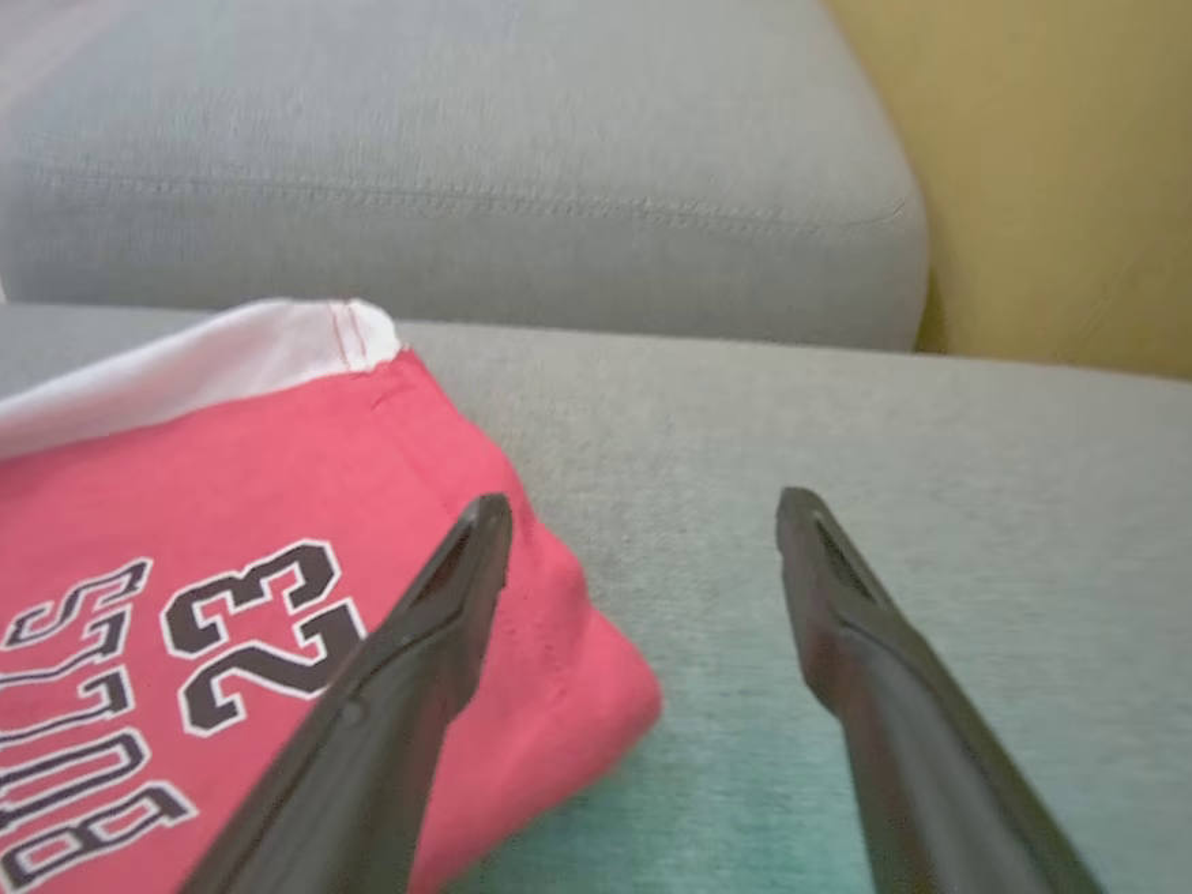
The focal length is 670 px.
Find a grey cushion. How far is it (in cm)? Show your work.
Position in the image: (519, 119)
Endpoints: (45, 87), (893, 134)
Apparent size = √((893 − 45)² + (134 − 87)²) = 849 px
True size ≈ 45.8 cm
Distance from the camera = focal length × true size / apparent size = 670 × 45.8 / 849 = 36.1 cm
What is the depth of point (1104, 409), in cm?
20.5
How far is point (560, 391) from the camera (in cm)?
18.9
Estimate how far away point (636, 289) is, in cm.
36.3
